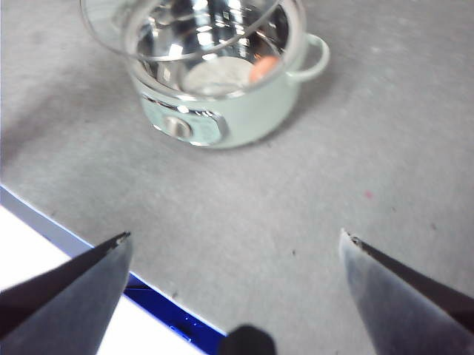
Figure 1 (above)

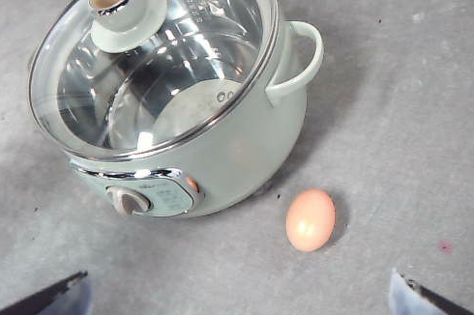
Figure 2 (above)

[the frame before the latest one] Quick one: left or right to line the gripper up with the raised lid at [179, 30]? Left.
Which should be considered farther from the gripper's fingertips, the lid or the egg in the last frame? The lid.
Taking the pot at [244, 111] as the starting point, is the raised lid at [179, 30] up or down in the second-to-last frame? Up.
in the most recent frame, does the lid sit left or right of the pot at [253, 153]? Left.
